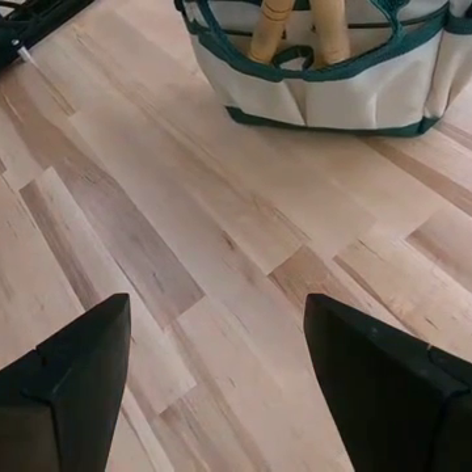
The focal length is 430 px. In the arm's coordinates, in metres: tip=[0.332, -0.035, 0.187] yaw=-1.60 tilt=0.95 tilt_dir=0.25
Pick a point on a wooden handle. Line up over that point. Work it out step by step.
Wooden handle: pixel (269, 24)
Where the gripper would land: (315, 414)
Error right in the picture ~ 0.019 m (measured in the arm's xy plane; from this camera angle, the point appears left of the landing spot)
Error up in the picture ~ 0.202 m
Picture right, in the arm's axes = (cos(yaw), sin(yaw)) = (cos(-1.60), sin(-1.60)) = (-0.029, -1.000)
Picture up, in the arm's axes = (-sin(yaw), cos(yaw)) = (1.000, -0.029)
Move = error right * picture right + error up * picture up = 0.019 * (-0.029, -1.000) + 0.202 * (1.000, -0.029) = (0.201, -0.025) m
New position = tip + move = (0.332, -0.035) + (0.201, -0.025) = (0.533, -0.060) m
Length of the move = sqrt(0.201**2 + (-0.025)**2) = 0.203 m
Lined up before the move (within 0.02 m)? 0.203 >= 0.02, so no
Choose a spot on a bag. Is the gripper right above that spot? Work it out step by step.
Bag: pixel (379, 93)
Where the gripper would land: (315, 414)
Error right in the picture ~ 0.079 m
Error up in the picture ~ 0.188 m
Picture right, in the arm's axes = (cos(yaw), sin(yaw)) = (cos(-1.60), sin(-1.60)) = (-0.029, -1.000)
Picture up, in the arm's axes = (-sin(yaw), cos(yaw)) = (1.000, -0.029)
Move = error right * picture right + error up * picture up = 0.079 * (-0.029, -1.000) + 0.188 * (1.000, -0.029) = (0.186, -0.084) m
New position = tip + move = (0.332, -0.035) + (0.186, -0.084) = (0.518, -0.119) m
Length of the move = sqrt(0.186**2 + (-0.084)**2) = 0.204 m
Lined up (within 0.02 m)? 0.204 >= 0.02, so no
